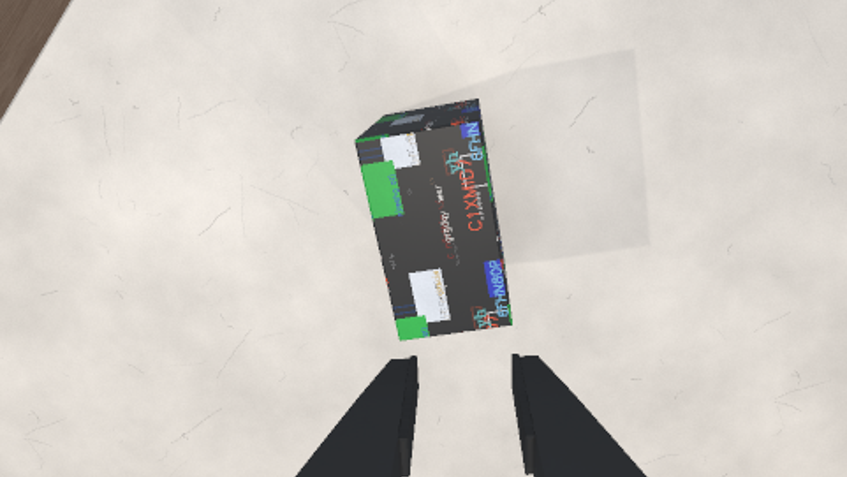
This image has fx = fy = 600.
[request] Which is nearer to the fingers' tips: the surface at (x=272, y=423) or the box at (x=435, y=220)?
[reply] box
[request] The surface at (x=842, y=132): how do the jaws need to move on all three axes to get there? [centimetres] Roughly is fine. Just the number. Count left and up and forward as positive.
[reply] -18, 3, 16
[request] Looking at the image, how far left or right of the fingertips is the surface at (x=6, y=277)? [centimetres] Roughly is fine. Just the number. Count left as positive.
[reply] 24
